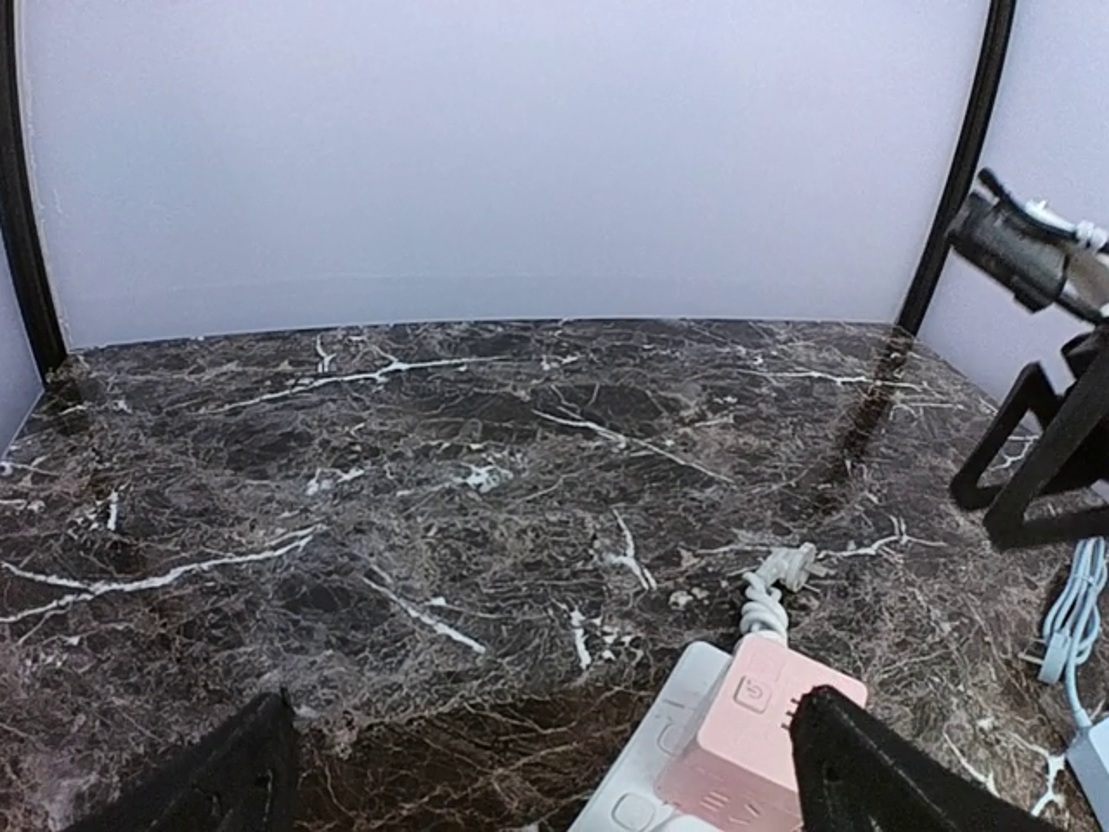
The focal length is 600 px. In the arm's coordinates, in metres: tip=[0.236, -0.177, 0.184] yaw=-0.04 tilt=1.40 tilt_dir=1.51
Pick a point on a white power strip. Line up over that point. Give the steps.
White power strip: at (626, 805)
Spot straight below the gripper: below the image
Error right in the image ≈ 0.053 m
Error up in the image ≈ 0.037 m
Image right, in the arm's axes = (cos(yaw), sin(yaw)) = (cos(-0.04), sin(-0.04)) = (0.999, -0.040)
Image up, in the arm's axes = (-sin(yaw), cos(yaw)) = (0.040, 0.999)
Move = error right * image right + error up * image up = 0.053 * (0.999, -0.040) + 0.037 * (0.040, 0.999) = (0.054, 0.035) m
New position = tip + move = (0.236, -0.177) + (0.054, 0.035) = (0.290, -0.142) m
Distance to move = sqrt(0.054^2 + 0.035^2) = 0.064 m
Lined up to begin with (within 0.02 m)? 0.064 >= 0.02, so no
